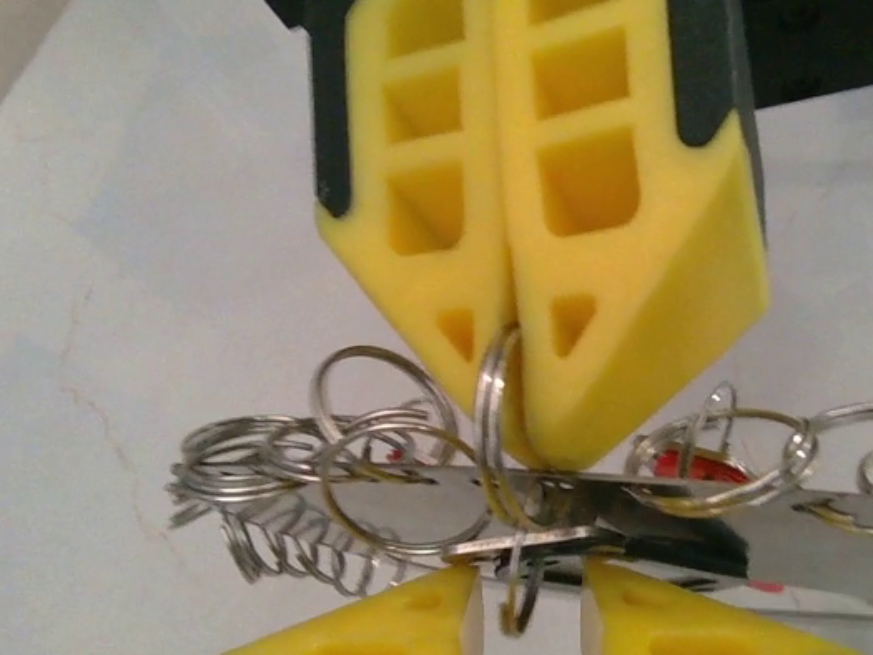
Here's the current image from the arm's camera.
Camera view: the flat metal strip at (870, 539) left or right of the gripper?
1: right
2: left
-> 1
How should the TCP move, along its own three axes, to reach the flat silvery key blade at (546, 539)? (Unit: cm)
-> 0.2 centimeters to the right, 0.8 centimeters up, 0.3 centimeters forward
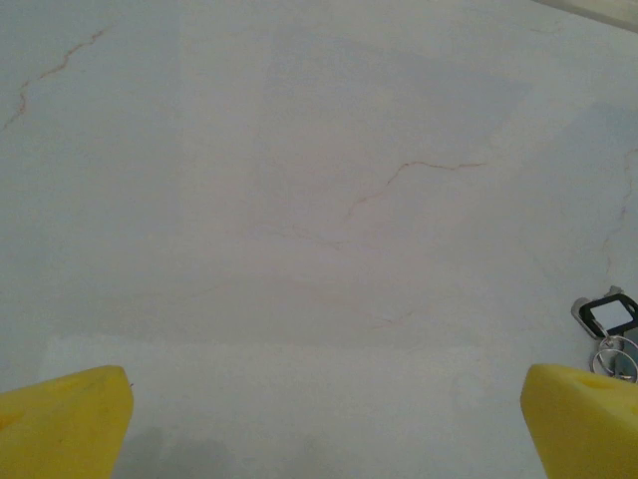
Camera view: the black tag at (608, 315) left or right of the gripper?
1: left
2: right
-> 2
